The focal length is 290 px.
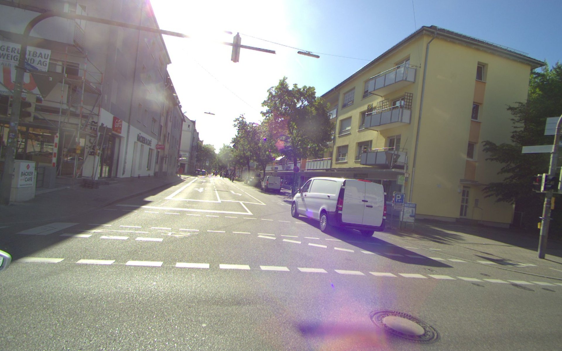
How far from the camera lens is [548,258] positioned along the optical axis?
411 inches

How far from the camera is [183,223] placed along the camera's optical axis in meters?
8.86

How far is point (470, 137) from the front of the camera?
811 inches

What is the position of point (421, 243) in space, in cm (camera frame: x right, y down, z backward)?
(521, 216, -1081)

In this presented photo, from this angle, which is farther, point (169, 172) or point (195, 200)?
point (169, 172)

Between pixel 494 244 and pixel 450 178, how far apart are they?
8806 millimetres

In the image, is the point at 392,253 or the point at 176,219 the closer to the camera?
the point at 392,253

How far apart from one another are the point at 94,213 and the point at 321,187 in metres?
7.54

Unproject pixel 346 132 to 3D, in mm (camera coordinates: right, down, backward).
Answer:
(6553, -4978, -29447)

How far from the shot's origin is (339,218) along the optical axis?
8.94 meters

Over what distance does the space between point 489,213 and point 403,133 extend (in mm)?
8684

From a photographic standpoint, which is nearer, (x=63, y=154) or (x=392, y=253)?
(x=392, y=253)

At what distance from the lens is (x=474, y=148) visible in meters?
20.9

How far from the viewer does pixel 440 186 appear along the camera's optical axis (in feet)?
65.5

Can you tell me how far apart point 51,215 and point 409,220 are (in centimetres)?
1357

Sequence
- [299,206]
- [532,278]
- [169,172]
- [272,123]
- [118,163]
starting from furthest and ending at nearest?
1. [169,172]
2. [272,123]
3. [118,163]
4. [299,206]
5. [532,278]

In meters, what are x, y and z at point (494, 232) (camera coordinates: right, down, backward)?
(12.66, 2.80, -17.19)

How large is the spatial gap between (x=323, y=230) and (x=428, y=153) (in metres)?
13.3

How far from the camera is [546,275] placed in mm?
7741

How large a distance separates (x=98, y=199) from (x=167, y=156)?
91.8ft

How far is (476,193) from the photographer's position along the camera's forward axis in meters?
20.7

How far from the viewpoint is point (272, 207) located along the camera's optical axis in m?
16.8

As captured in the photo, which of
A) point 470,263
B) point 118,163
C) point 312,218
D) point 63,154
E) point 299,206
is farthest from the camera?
point 118,163
